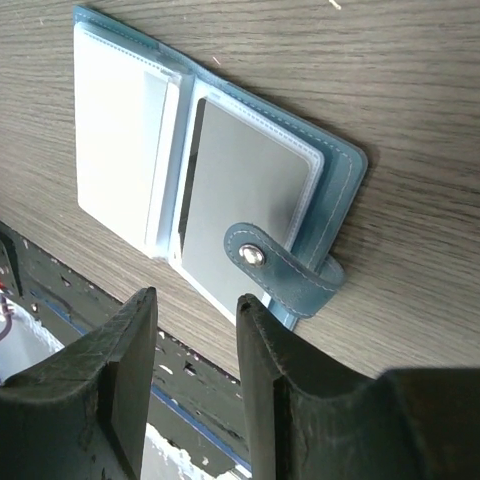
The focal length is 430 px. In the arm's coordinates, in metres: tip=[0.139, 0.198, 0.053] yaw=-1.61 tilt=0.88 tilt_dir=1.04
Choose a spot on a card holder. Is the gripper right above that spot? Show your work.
Card holder: pixel (330, 150)
Going straight down, the gripper lands at: (274, 254)
Offset right in the image ≈ 0.023 m
Offset up in the image ≈ 0.049 m
Image right, in the arm's axes = (cos(yaw), sin(yaw)) = (cos(-1.61), sin(-1.61)) = (-0.039, -0.999)
Image up, in the arm's axes = (-sin(yaw), cos(yaw)) = (0.999, -0.039)
Move = offset right · image right + offset up · image up = 0.023 · (-0.039, -0.999) + 0.049 · (0.999, -0.039) = (0.048, -0.025) m
Goal = tip + move = (0.139, 0.198) + (0.048, -0.025) = (0.187, 0.173) m
Length of the move = √(0.048² + (-0.025)²) = 0.054 m
Lined up (within 0.02 m)? 0.054 ≥ 0.02, so no
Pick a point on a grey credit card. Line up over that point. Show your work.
Grey credit card: pixel (250, 184)
Going straight down, the gripper lands at: (274, 254)
Offset right in the image ≈ -0.005 m
Offset up in the image ≈ 0.031 m
Image right, in the arm's axes = (cos(yaw), sin(yaw)) = (cos(-1.61), sin(-1.61)) = (-0.039, -0.999)
Image up, in the arm's axes = (-sin(yaw), cos(yaw)) = (0.999, -0.039)
Move = offset right · image right + offset up · image up = -0.005 · (-0.039, -0.999) + 0.031 · (0.999, -0.039) = (0.031, 0.004) m
Goal = tip + move = (0.139, 0.198) + (0.031, 0.004) = (0.170, 0.202) m
Length of the move = √(0.031² + 0.004²) = 0.031 m
Lined up to begin with (within 0.02 m)? 0.031 ≥ 0.02, so no
